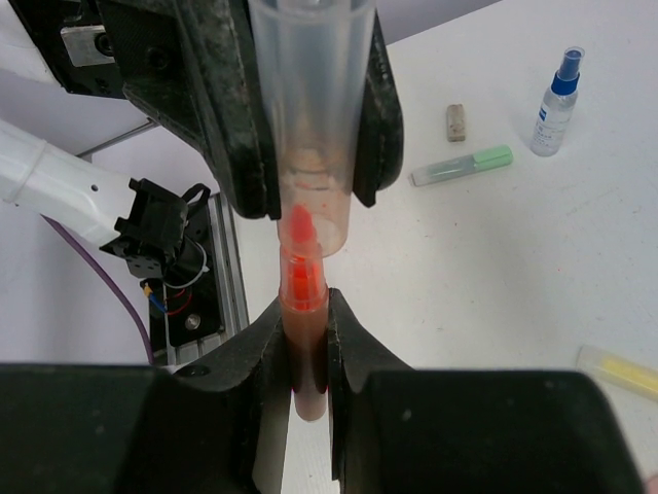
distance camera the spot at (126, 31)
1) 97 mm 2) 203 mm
1
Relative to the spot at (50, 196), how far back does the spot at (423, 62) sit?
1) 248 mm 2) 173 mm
1
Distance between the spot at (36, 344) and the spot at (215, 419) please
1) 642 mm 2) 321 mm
1
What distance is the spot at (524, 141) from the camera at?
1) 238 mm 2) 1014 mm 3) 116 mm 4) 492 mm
4
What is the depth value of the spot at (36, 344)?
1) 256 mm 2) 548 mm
2
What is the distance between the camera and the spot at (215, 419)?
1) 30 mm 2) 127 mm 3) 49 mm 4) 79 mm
3
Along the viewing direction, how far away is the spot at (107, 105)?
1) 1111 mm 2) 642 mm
2
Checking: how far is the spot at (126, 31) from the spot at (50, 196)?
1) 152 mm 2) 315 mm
2
